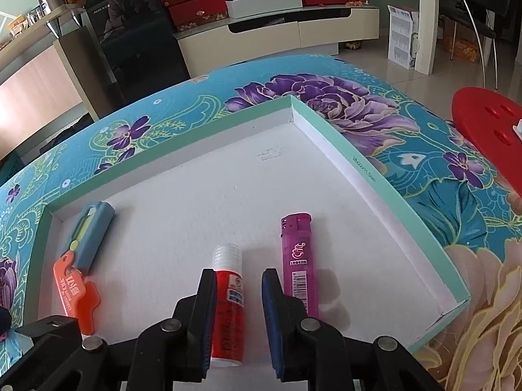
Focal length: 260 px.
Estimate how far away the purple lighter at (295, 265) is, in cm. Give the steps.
Physical size ≈ 1.9 cm
Endpoints: (282, 267), (314, 264)
Apparent size = sqrt((314 - 282)^2 + (267 - 264)^2) = 32 px
Depth = focal length * physical size / apparent size = 260 * 1.9 / 32 = 15.4 cm
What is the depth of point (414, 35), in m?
0.961
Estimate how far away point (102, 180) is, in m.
0.234
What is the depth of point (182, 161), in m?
0.247
